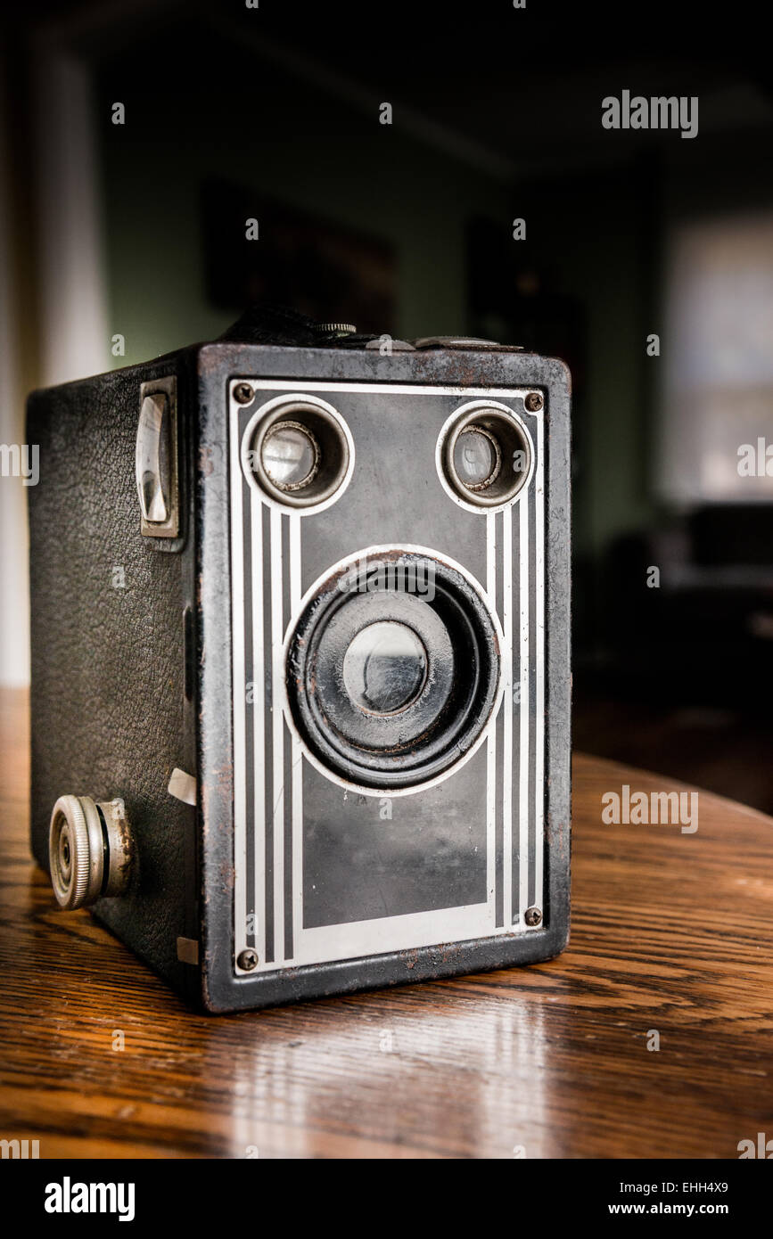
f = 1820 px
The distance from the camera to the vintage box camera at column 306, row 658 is 0.330 metres.
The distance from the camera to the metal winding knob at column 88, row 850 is 0.349 metres.
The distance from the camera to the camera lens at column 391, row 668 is 0.343 metres.
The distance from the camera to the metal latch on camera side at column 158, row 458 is 0.328 metres.
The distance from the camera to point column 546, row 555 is 0.355 metres.
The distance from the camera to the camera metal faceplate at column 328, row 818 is 0.335 metres.
